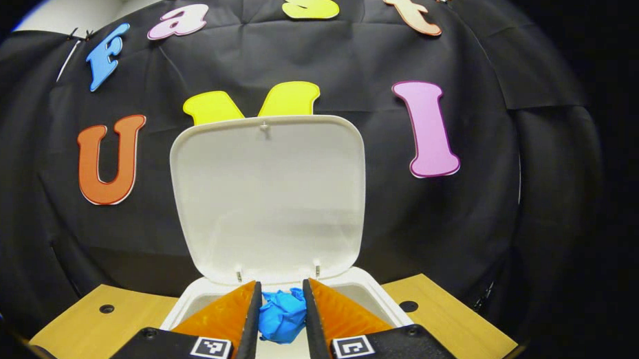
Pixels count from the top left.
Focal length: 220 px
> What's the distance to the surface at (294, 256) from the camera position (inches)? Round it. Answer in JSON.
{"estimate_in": 8}
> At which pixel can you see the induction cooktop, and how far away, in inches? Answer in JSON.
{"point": null, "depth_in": null}
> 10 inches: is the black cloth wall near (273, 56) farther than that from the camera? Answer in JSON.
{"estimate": true}
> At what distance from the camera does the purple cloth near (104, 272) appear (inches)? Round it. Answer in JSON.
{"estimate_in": null}
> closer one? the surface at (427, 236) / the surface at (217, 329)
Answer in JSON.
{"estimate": "surface at (217, 329)"}
